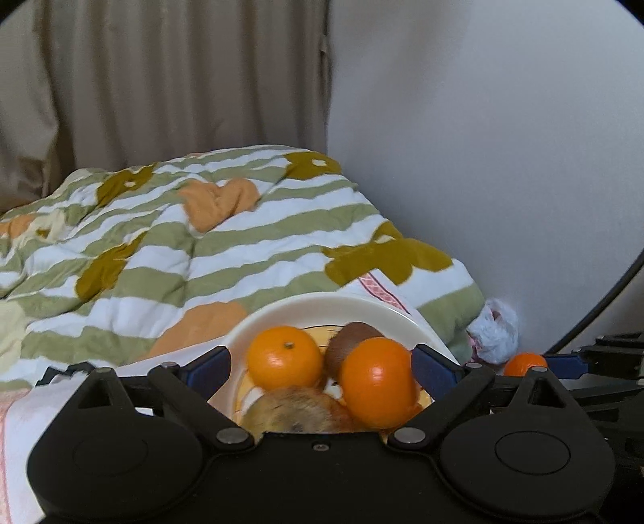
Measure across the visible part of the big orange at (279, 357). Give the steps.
Real span: about 5.6 cm
Endpoints: (246, 360), (321, 354)
Span in pixels = sqrt((321 - 246)^2 + (360 - 354)^2) = 75 px
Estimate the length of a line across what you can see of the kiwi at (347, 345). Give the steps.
Real span: about 4.9 cm
Endpoints: (325, 368), (369, 325)
Span in pixels = sqrt((369 - 325)^2 + (368 - 325)^2) = 62 px
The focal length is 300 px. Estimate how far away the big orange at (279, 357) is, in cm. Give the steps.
Distance = focal length * real span / span in pixels = 300 * 5.6 / 75 = 22.4 cm
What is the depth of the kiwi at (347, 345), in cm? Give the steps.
Distance = focal length * real span / span in pixels = 300 * 4.9 / 62 = 23.7 cm
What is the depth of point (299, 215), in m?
0.73
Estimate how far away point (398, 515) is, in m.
0.04
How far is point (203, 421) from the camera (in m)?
0.07
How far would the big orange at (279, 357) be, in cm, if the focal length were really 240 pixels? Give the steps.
Distance = focal length * real span / span in pixels = 240 * 5.6 / 75 = 17.9 cm
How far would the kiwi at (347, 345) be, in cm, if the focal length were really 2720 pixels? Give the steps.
Distance = focal length * real span / span in pixels = 2720 * 4.9 / 62 = 215.0 cm
